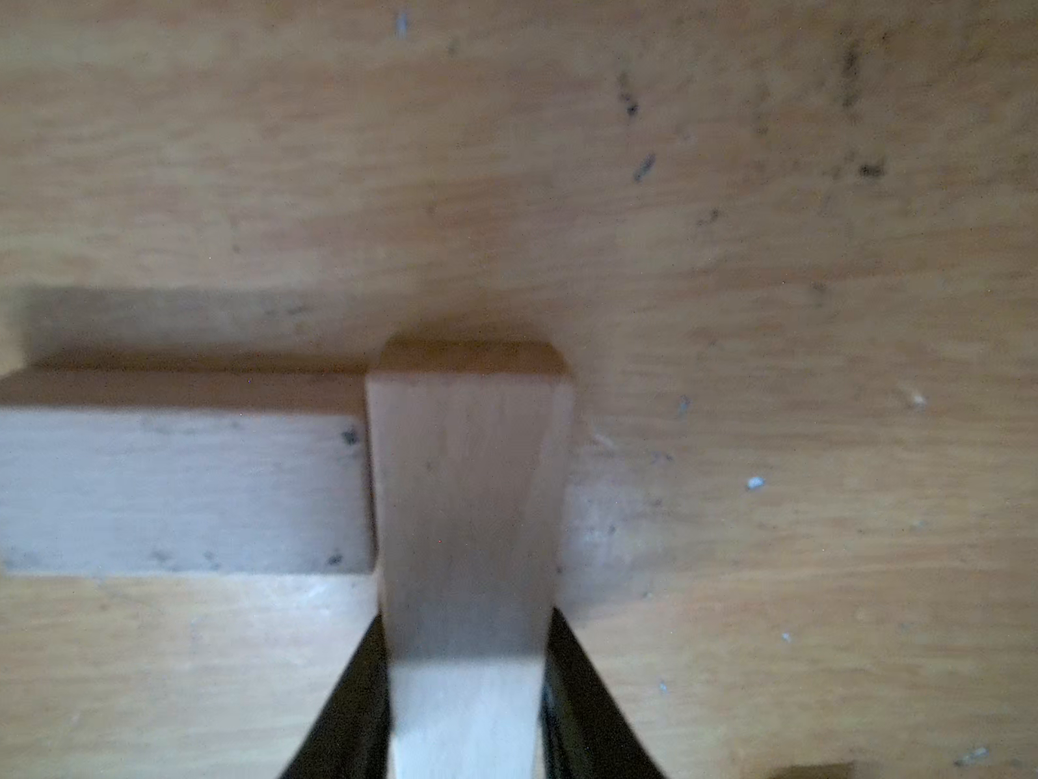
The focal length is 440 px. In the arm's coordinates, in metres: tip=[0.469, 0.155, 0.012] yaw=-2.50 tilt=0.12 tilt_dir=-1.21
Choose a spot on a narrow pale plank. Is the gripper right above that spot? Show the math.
Narrow pale plank: at (129, 474)
Spot straight below the gripper: (457, 634)
Error right in the image ≈ -0.049 m
Error up in the image ≈ 0.046 m
Image right, in the arm's axes = (cos(yaw), sin(yaw)) = (cos(-2.50), sin(-2.50)) = (-0.801, -0.598)
Image up, in the arm's axes = (-sin(yaw), cos(yaw)) = (0.598, -0.801)
Move = error right × image right + error up × image up = -0.049 × (-0.801, -0.598) + 0.046 × (0.598, -0.801) = (0.067, -0.008) m
New position = tip + move = (0.469, 0.155) + (0.067, -0.008) = (0.536, 0.147) m
Distance to move = √(0.067² + (-0.008)²) = 0.067 m
Lined up (within 0.02 m)? 0.067 ≥ 0.02, so no
